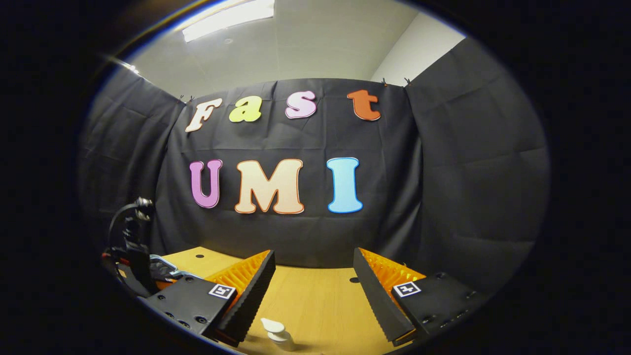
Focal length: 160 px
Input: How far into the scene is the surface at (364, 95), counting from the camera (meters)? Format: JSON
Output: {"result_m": 0.888}
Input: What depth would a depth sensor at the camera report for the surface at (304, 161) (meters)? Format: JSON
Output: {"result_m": 0.823}
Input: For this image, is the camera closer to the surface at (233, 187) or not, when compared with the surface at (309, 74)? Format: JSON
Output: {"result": true}
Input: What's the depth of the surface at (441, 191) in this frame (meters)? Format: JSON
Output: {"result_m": 0.637}
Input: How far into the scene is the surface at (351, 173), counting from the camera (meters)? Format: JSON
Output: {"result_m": 0.804}
